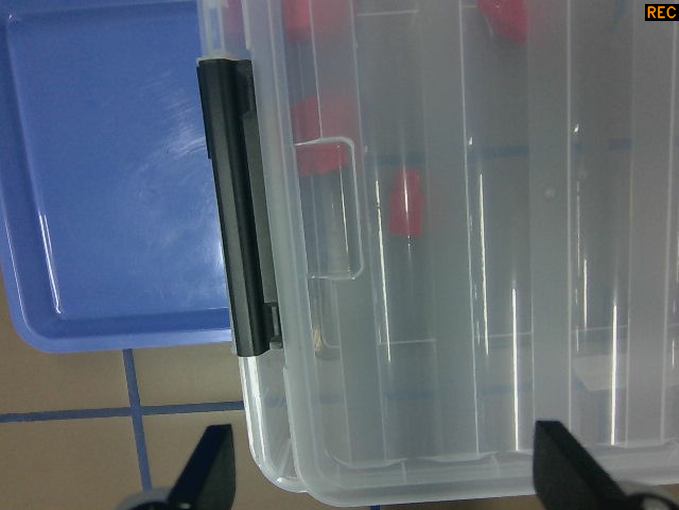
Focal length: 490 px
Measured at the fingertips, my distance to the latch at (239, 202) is 17.0 centimeters.
